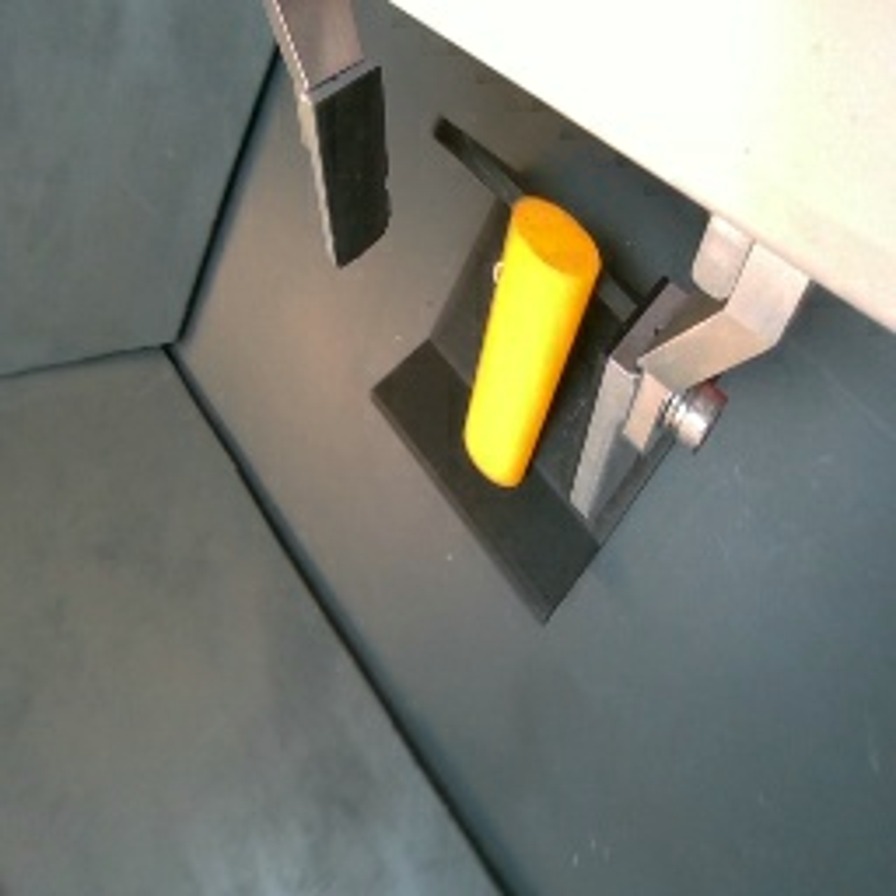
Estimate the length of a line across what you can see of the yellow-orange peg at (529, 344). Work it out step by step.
Real size ≈ 3.0 cm
Edges: (489, 334), (563, 353)
Size in pixels = √((563 - 489)² + (353 - 334)²) = 76 px
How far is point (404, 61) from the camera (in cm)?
29.2
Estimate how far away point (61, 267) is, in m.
0.37
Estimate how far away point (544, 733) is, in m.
0.28
